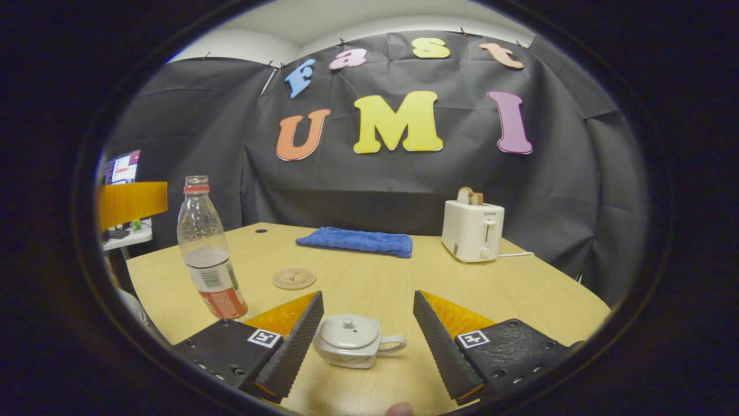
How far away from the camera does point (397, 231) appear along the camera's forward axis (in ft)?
2.300

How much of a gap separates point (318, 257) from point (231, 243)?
343mm

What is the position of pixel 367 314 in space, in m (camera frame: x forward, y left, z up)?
(0.239, 0.005, -0.174)

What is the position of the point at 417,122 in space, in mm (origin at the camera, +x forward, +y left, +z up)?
(615, -179, 392)

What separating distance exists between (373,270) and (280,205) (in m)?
0.668

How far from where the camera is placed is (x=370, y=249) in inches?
20.30

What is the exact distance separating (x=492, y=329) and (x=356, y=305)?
24.0 centimetres

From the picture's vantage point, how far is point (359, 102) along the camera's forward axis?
691 millimetres

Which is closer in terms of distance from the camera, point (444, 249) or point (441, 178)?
point (444, 249)

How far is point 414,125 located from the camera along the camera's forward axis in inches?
24.45

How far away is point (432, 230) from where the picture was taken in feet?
2.166

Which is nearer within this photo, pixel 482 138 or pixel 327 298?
pixel 327 298

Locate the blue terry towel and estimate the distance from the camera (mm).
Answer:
(356, 240), 554 mm

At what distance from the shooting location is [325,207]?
2.526 ft

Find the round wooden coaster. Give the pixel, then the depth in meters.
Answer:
(294, 278), 0.329 meters

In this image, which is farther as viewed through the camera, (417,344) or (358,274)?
(358,274)

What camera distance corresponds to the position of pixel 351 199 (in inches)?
28.77

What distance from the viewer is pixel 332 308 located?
0.823 feet

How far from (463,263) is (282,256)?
48.5 centimetres

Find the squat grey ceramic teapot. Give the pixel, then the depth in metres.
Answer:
(352, 341), 0.117 metres
